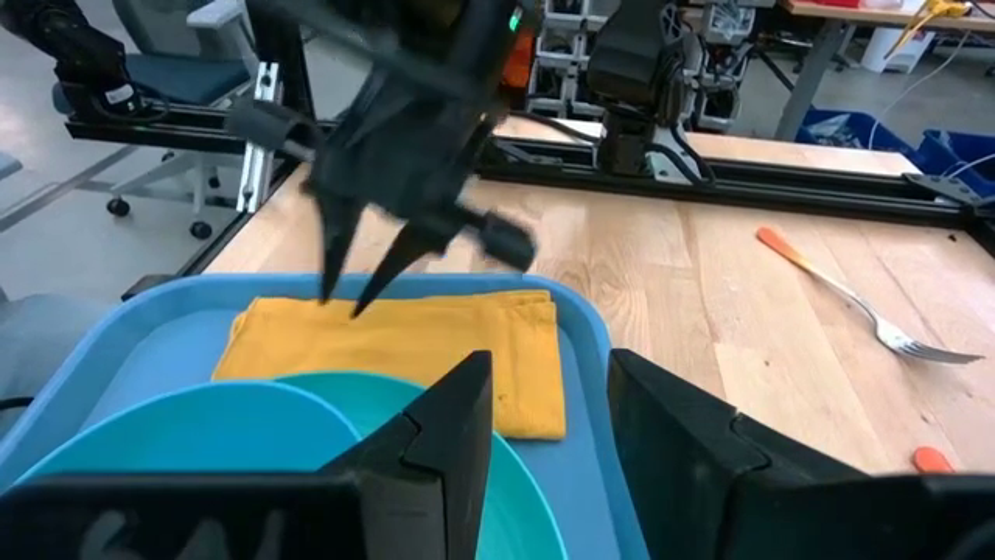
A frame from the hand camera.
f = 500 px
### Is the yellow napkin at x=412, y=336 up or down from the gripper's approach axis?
Down

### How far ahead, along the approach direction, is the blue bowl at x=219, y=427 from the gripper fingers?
10.1 centimetres

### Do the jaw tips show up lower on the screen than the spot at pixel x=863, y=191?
Yes

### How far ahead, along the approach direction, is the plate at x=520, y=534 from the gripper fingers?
9.3 centimetres

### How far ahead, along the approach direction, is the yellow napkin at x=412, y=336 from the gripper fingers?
22.9 centimetres

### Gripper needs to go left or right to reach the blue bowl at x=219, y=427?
Left

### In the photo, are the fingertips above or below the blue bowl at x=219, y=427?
Above

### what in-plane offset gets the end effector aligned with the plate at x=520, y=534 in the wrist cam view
Left 0.1 centimetres, down 14.9 centimetres

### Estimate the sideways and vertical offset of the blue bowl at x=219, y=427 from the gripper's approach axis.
Left 14.4 centimetres, down 9.1 centimetres

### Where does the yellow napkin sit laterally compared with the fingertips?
Left 7.4 centimetres

